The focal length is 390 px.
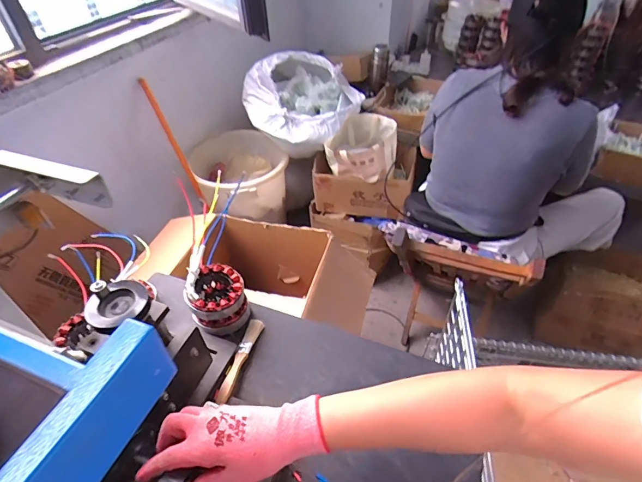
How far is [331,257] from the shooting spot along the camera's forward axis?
1.115 meters

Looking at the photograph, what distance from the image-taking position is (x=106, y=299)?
1.353ft

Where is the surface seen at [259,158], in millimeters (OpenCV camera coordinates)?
(-262, -351, 1679)

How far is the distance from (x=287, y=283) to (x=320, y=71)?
30.70 inches

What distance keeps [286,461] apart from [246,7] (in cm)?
113.7

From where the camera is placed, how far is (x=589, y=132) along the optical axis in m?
0.883

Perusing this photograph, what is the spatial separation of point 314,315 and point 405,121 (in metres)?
0.785

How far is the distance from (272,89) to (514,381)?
1358 mm

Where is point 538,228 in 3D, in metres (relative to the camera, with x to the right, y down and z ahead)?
(0.615, -0.035, 1.111)

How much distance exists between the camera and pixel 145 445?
1.408 feet

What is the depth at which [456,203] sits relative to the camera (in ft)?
3.537

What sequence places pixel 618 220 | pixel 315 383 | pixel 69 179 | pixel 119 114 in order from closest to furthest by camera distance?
pixel 69 179 → pixel 315 383 → pixel 618 220 → pixel 119 114

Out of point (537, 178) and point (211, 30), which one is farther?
point (211, 30)

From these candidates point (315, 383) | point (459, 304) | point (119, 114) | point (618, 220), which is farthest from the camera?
point (119, 114)

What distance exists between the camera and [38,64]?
106.8cm

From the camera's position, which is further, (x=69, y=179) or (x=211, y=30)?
(x=211, y=30)

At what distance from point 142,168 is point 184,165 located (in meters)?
0.140

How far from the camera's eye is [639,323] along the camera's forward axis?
47.91 inches

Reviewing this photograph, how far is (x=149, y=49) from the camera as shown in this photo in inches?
51.34

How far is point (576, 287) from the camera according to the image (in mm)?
1254

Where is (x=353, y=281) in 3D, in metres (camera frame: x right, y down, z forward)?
(0.094, 0.116, 1.140)

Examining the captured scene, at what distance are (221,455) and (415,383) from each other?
7.48 inches

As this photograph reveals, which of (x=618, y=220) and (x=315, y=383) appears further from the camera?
(x=618, y=220)
